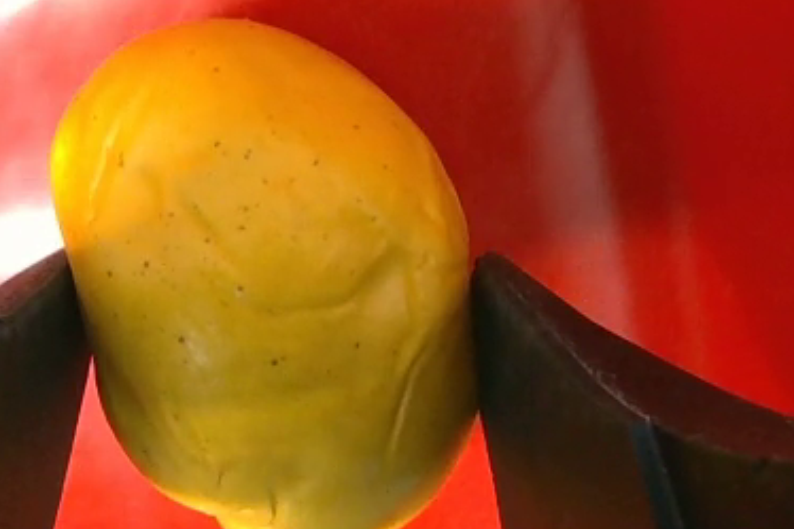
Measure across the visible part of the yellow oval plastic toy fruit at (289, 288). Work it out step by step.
Physical span ~ 5.7 cm
Endpoints: (89, 336), (467, 246)
Span in pixels = sqrt((467 - 89)**2 + (336 - 246)**2) = 389 px
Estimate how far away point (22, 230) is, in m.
0.179
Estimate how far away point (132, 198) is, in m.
0.114
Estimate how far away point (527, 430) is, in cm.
10.2
